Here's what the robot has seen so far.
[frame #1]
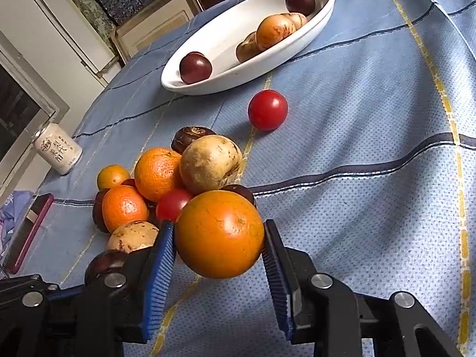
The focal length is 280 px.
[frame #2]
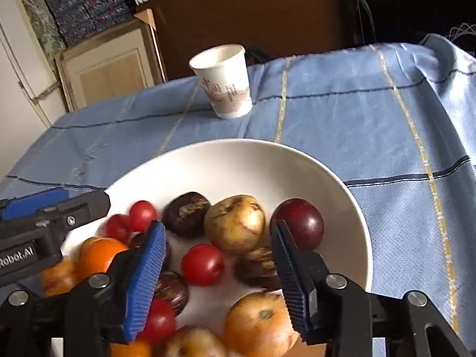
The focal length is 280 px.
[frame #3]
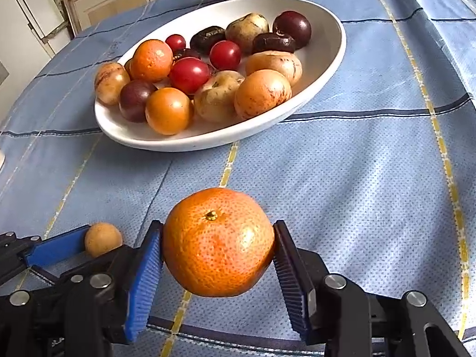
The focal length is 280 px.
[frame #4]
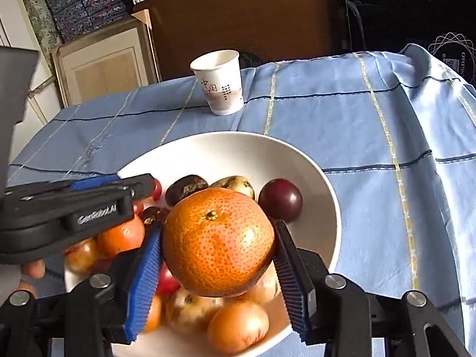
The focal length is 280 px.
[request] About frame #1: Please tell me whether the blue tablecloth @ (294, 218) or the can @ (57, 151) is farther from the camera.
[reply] The can
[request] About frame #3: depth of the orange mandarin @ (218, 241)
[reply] 0.101 metres
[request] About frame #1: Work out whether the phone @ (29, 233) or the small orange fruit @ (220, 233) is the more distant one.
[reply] The phone
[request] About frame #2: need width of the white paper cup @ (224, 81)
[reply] 0.061 metres
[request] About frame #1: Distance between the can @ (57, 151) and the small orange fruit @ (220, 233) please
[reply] 0.443 metres
